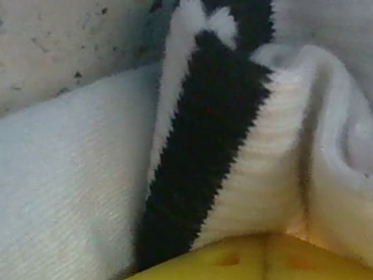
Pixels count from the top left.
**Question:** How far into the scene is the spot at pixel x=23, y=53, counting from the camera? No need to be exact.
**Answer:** About 7 cm.

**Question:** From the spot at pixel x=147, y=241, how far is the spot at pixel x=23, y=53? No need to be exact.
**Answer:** About 3 cm.

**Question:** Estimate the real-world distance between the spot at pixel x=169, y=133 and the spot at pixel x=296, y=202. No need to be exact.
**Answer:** About 2 cm.

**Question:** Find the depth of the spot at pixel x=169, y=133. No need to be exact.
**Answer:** About 7 cm.

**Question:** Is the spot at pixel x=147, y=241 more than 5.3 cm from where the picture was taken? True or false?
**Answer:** True.

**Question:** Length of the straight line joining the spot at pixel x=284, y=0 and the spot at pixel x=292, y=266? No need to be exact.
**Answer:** About 4 cm.

